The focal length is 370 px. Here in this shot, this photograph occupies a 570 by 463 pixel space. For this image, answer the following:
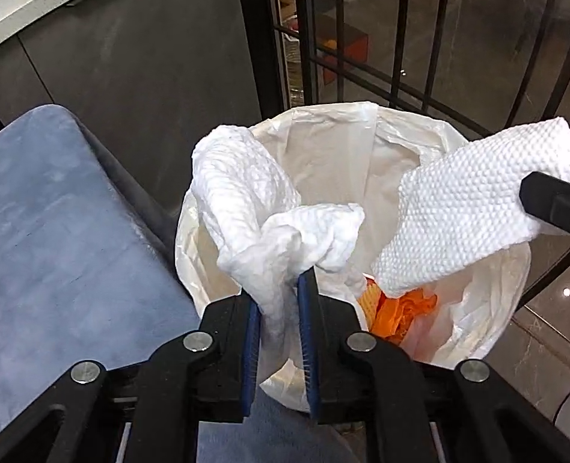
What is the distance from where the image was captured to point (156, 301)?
236 mm

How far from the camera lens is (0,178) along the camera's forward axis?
308 millimetres

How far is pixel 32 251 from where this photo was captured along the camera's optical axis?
0.259 meters

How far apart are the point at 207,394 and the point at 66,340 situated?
20.8 centimetres

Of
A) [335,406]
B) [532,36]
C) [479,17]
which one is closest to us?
[335,406]

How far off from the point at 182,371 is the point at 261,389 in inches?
5.89

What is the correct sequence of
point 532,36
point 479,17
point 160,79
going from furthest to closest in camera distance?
point 160,79, point 479,17, point 532,36

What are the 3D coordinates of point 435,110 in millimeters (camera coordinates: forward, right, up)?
(681, 310, 238)

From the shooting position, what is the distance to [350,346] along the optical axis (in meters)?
0.079

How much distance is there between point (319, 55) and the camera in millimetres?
823

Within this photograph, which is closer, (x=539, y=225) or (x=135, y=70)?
(x=539, y=225)

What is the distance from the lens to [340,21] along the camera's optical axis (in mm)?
695

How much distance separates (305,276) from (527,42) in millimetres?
551

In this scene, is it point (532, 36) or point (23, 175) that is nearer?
point (23, 175)

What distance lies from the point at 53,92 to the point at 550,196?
0.801m

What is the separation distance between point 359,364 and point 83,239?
258 millimetres

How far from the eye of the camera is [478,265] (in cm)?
24.2

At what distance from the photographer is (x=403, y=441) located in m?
0.054

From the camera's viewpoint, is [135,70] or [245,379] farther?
[135,70]

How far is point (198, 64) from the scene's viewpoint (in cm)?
82.5

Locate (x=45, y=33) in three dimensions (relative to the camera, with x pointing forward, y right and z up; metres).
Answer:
(0.515, -0.457, 0.353)

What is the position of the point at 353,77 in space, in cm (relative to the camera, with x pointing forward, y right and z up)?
(78.7, 16.1, 35.0)

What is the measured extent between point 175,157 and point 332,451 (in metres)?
0.917
